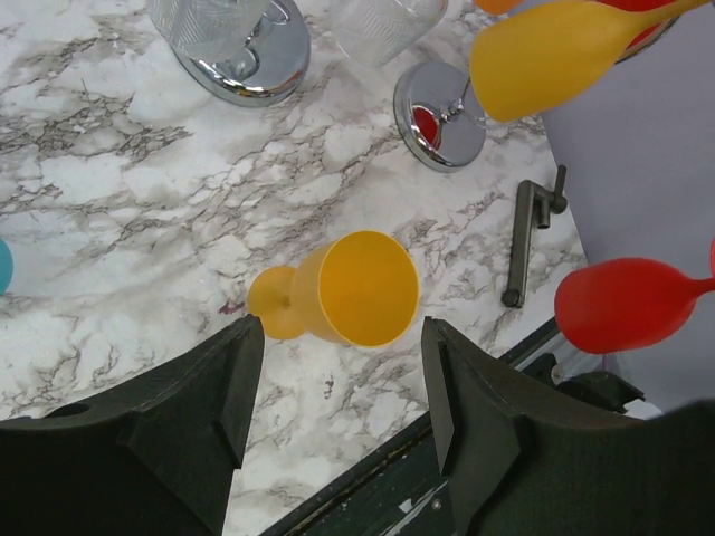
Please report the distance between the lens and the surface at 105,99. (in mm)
378
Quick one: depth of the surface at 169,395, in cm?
8.2
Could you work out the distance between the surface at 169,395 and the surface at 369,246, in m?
0.255
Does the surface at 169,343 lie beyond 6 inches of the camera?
yes
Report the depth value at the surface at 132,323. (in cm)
37.3
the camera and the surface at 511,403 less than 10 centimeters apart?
yes
